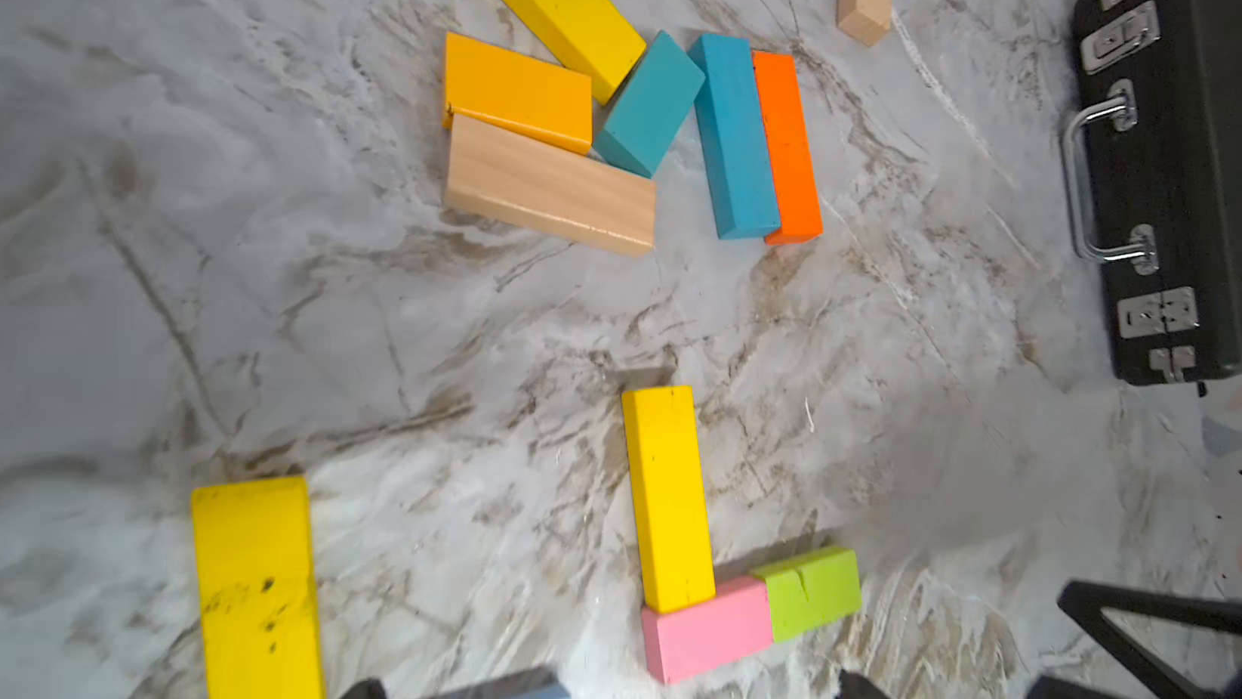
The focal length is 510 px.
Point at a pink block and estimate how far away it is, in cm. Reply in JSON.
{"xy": [718, 631], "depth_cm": 22.5}
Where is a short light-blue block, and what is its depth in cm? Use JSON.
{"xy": [728, 105], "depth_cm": 24.9}
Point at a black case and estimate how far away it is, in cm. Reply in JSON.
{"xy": [1191, 174], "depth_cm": 36.0}
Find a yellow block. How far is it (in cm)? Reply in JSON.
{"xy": [250, 521], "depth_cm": 15.9}
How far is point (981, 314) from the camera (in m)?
0.343
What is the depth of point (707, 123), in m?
0.252
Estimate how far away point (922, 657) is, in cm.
30.0
